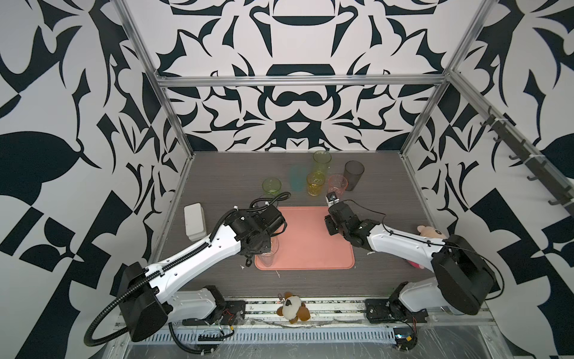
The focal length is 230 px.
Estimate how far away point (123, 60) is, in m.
0.80
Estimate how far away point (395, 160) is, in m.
1.25
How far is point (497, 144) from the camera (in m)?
0.73
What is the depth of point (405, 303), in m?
0.63
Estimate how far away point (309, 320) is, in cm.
73.8
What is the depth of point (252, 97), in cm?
103.5
